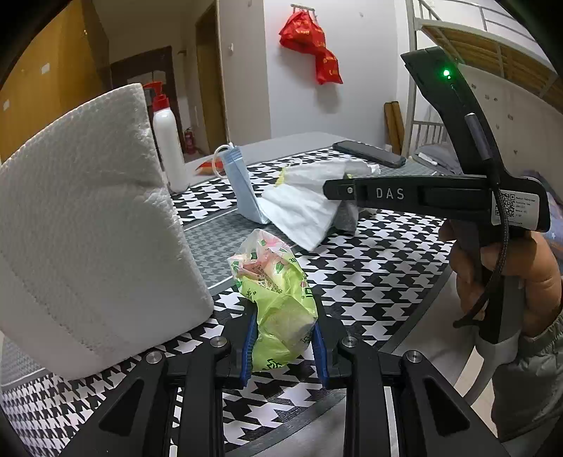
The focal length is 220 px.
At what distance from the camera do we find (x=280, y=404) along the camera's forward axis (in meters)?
0.108

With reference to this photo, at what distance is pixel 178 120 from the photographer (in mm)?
2888

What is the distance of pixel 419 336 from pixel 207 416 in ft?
0.512

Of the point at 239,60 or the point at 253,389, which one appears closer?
the point at 253,389

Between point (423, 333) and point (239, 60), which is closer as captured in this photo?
point (423, 333)

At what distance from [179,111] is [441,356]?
4000 mm

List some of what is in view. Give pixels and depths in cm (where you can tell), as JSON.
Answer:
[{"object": "white cloth", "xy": [303, 207], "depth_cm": 22.7}, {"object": "green tissue pack", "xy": [278, 292], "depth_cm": 10.2}, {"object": "houndstooth tablecloth", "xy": [369, 281], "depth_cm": 17.7}, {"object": "large white paper roll", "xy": [88, 229]}]

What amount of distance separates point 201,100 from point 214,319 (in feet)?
9.597

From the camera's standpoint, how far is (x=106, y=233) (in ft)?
0.252

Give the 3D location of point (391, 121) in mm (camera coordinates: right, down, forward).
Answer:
(1132, -1287, 1788)

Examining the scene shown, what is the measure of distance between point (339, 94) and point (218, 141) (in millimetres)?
1725

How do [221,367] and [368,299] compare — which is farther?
[368,299]

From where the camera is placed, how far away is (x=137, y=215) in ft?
0.277

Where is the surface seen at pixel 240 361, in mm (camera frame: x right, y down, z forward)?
(-16, 44, 71)

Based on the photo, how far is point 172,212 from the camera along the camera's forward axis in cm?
10.0

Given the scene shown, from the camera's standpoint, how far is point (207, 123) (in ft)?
7.601

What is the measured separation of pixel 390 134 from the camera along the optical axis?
1.884m

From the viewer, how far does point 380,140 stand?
1955 mm
